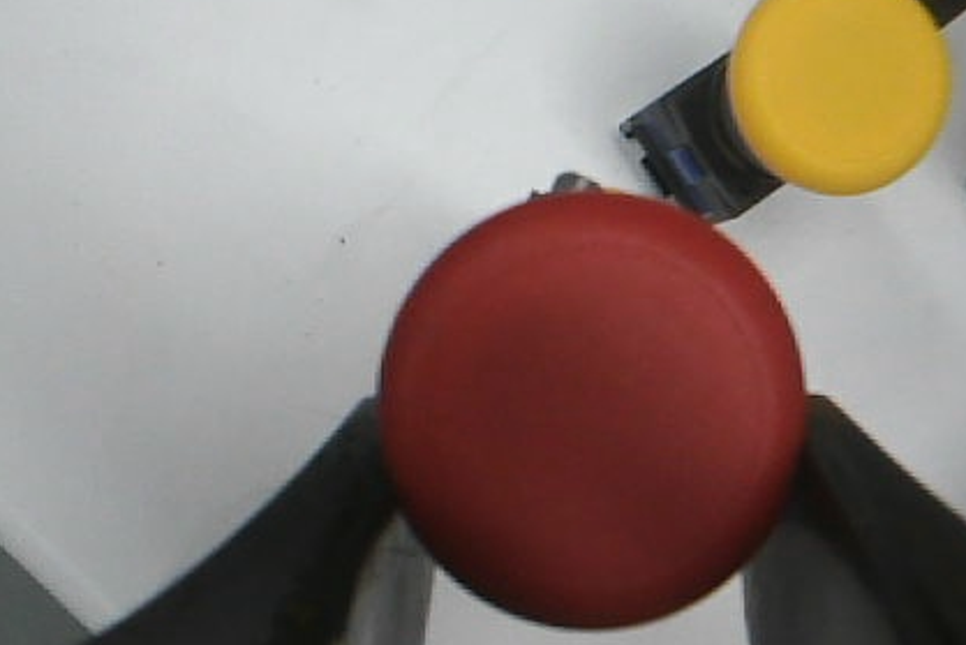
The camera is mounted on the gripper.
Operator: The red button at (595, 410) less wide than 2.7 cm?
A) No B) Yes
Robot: A
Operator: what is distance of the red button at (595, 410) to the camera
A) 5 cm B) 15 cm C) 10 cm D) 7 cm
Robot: C
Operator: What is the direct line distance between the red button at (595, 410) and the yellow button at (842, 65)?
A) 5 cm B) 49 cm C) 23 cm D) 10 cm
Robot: D
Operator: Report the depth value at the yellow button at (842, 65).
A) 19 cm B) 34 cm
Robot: A
